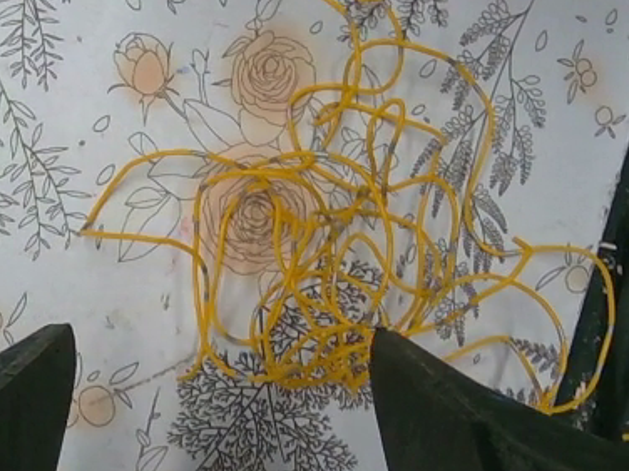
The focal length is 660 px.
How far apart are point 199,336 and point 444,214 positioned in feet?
0.28

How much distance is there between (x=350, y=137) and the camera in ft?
0.68

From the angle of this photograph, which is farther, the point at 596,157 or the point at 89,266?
the point at 596,157

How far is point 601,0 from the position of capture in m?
0.22

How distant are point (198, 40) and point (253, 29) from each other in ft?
0.06

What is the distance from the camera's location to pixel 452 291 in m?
0.21

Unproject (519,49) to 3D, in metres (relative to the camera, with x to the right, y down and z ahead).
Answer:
(0.063, -0.058, 0.216)

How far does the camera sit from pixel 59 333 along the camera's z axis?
13.2 centimetres

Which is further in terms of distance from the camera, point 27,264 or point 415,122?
point 415,122

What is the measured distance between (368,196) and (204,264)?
0.180 feet

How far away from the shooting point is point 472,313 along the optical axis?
21.3 centimetres

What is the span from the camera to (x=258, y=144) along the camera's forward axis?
7.96 inches

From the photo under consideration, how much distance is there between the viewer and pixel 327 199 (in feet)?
0.67

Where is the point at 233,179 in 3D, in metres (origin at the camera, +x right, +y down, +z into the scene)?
(-0.025, -0.017, 0.201)

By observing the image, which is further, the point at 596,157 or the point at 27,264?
the point at 596,157

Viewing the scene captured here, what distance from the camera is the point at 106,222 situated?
0.637 ft

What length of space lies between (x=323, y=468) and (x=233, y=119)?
11.2 centimetres

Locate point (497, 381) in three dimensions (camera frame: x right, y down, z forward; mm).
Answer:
(57, 46, 214)

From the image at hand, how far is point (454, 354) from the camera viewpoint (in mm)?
212

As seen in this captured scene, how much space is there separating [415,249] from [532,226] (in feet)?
0.12

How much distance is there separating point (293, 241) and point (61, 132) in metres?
0.08
